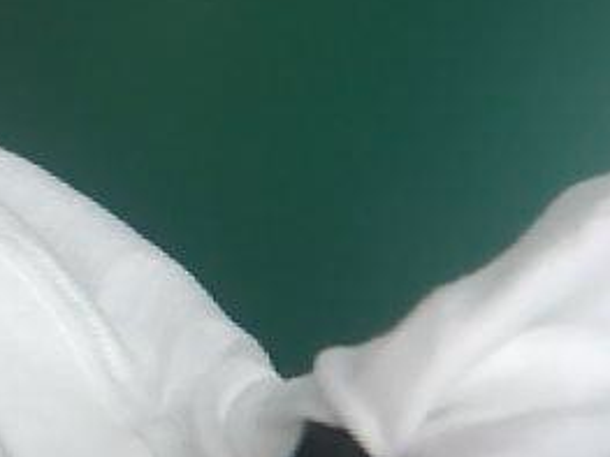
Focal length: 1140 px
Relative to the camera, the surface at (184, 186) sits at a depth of 33.1 centimeters.
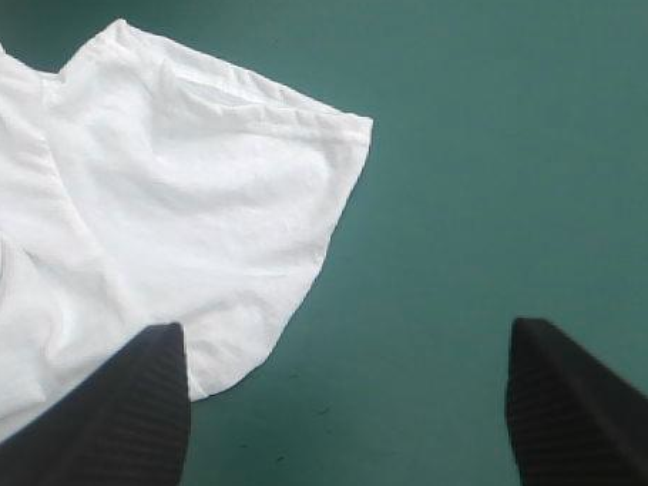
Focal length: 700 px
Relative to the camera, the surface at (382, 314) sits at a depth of 39.1 centimeters.
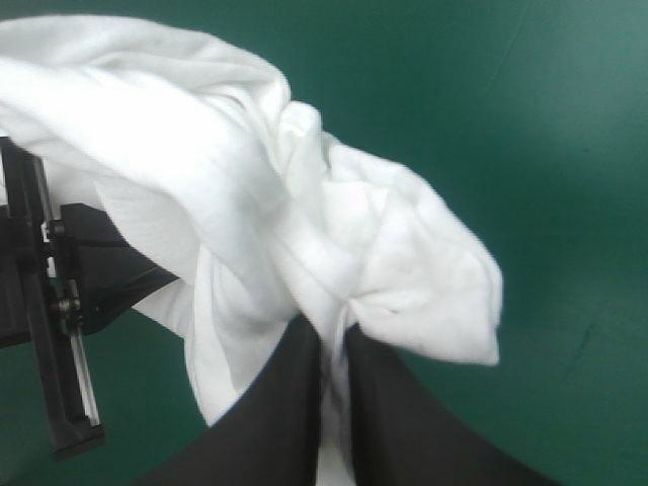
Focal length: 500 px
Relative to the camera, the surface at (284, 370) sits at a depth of 9.2 centimeters.
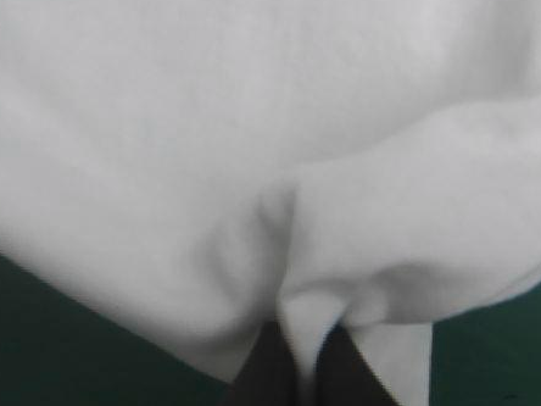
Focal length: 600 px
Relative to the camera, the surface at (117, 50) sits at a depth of 15.1 centimeters.
